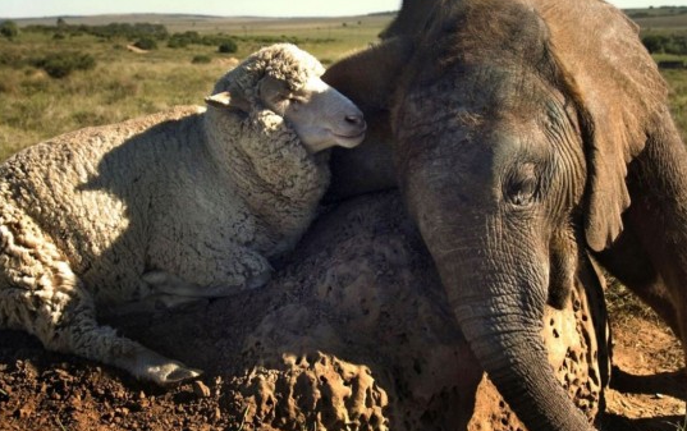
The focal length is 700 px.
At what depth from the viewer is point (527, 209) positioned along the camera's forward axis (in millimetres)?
2846

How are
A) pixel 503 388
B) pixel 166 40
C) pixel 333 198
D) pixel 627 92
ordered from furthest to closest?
pixel 166 40, pixel 333 198, pixel 627 92, pixel 503 388

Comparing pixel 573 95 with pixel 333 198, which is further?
pixel 333 198

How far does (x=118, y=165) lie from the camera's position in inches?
158

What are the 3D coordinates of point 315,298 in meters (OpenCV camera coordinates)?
(-0.14, 0.42, 3.53)

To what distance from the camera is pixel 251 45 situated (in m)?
54.2

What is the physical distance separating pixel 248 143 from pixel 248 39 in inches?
2572

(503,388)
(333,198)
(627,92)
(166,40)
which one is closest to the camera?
(503,388)

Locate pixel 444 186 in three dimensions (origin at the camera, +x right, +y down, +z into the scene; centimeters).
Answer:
(41, -12, 281)

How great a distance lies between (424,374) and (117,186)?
1.99 meters

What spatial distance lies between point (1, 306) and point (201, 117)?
150 centimetres

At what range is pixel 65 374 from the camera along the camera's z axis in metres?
3.48

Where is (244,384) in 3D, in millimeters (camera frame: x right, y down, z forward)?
(-452, 776, 3237)

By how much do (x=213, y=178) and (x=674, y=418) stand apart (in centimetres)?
303

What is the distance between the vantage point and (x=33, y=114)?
15.3 meters

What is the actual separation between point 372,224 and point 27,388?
1.89 meters

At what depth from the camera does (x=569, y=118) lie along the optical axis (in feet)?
9.65

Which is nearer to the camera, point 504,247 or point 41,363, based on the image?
point 504,247

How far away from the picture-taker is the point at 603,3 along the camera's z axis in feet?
11.1

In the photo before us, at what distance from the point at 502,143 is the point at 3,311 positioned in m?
2.75

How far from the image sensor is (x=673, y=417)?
4.05 meters

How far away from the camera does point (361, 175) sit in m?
4.03

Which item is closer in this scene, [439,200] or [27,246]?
[439,200]
